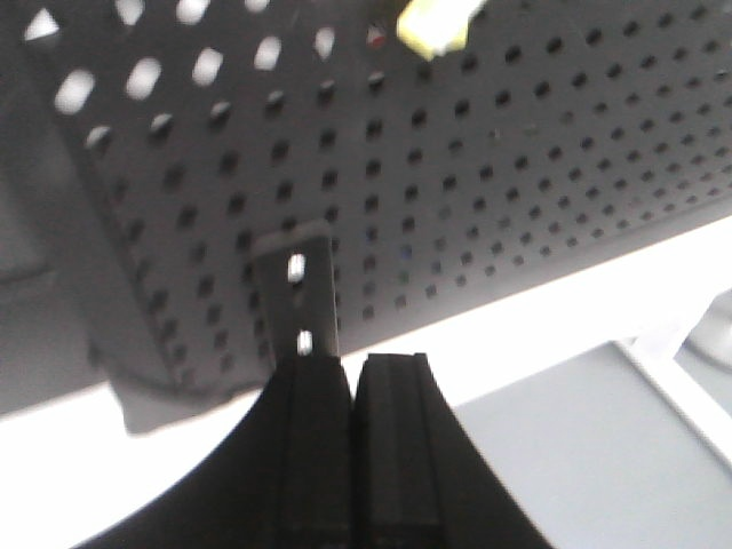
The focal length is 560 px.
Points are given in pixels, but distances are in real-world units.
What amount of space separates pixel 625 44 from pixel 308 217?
133 millimetres

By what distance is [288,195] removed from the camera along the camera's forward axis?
0.189 meters

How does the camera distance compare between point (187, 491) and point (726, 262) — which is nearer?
point (187, 491)

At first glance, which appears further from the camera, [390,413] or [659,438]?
[659,438]

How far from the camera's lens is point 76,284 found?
18.0cm

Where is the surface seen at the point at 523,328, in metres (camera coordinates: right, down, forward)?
(0.088, 0.040, 0.288)

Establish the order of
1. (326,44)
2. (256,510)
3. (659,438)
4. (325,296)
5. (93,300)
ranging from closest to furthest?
(256,510)
(326,44)
(93,300)
(325,296)
(659,438)

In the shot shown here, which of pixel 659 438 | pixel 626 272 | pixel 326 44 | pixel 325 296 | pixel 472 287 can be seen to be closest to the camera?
pixel 326 44

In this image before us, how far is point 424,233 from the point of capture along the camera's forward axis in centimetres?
23.1

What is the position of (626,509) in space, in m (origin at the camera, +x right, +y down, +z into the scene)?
(0.512, 0.482, 1.055)

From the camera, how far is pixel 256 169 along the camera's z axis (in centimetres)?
17.8

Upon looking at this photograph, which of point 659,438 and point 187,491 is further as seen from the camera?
point 659,438

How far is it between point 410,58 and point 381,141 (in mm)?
29

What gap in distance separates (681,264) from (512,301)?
4.12 inches

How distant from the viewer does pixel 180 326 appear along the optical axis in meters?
0.210

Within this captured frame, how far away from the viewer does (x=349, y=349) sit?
0.870 feet

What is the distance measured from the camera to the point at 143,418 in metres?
0.235

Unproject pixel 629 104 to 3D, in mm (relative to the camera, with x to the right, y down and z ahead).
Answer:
(114, -60, 232)

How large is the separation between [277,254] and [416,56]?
0.081 m

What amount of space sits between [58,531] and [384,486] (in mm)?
209

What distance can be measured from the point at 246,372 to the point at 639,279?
218mm

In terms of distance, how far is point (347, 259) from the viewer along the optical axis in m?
0.222

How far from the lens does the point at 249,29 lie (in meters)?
0.150
